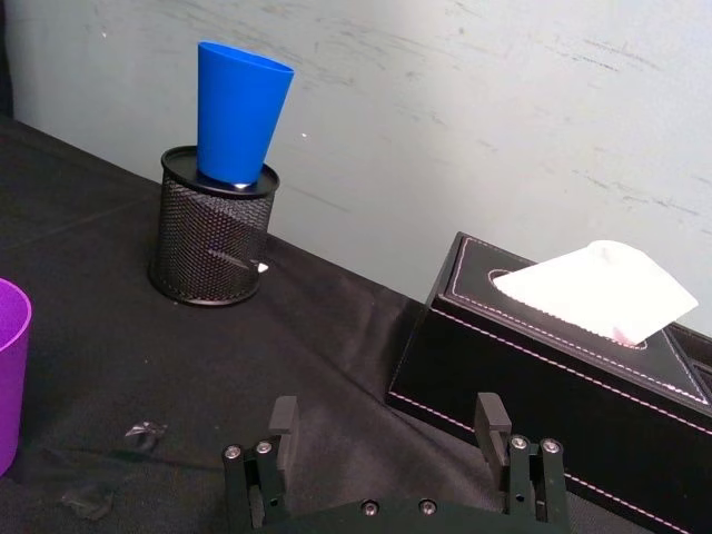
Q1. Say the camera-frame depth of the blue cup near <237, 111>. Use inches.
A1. 10.8 inches

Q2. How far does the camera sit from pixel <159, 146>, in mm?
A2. 794 millimeters

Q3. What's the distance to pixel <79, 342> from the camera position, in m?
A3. 0.268 meters

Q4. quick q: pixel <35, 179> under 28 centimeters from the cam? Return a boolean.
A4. false

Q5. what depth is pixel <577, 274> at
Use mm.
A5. 289 millimeters

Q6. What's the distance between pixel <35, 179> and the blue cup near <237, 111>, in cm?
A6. 27.2 centimeters

